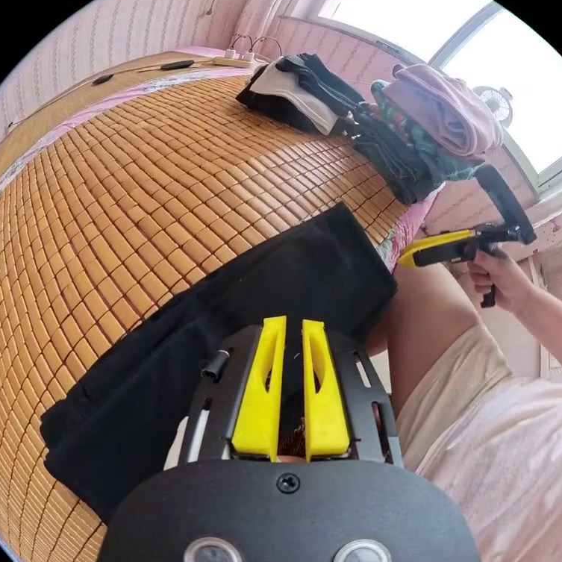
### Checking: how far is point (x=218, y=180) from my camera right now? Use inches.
~14 in

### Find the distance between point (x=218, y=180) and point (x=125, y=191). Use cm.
~18 cm

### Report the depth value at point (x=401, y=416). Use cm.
~26 cm

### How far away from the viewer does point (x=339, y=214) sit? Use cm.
~37 cm

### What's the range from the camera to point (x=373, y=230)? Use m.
~0.42 m

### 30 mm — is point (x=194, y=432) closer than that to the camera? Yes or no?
No

